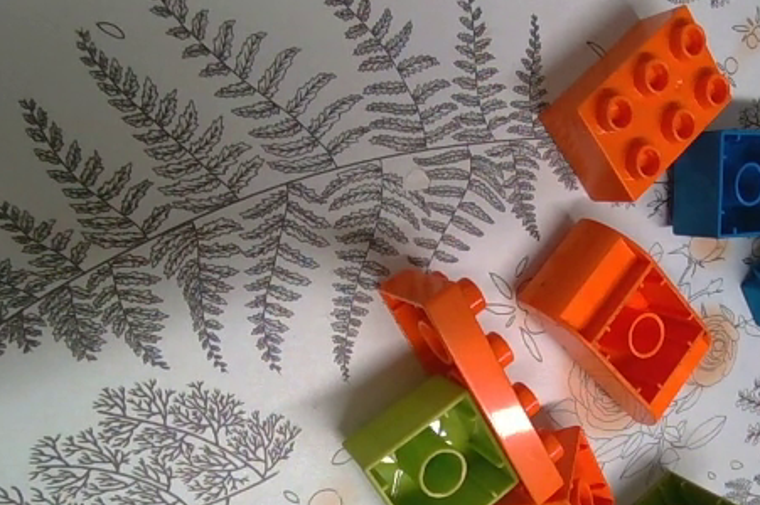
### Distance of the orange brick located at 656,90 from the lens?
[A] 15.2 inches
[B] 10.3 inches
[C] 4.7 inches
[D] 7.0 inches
[D]

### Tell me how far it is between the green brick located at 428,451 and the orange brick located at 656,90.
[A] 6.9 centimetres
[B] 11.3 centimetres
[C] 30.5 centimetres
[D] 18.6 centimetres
[B]

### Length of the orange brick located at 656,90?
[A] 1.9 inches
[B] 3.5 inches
[A]

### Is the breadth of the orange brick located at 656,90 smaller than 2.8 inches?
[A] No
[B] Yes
[B]

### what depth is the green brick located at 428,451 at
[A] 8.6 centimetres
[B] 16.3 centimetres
[B]

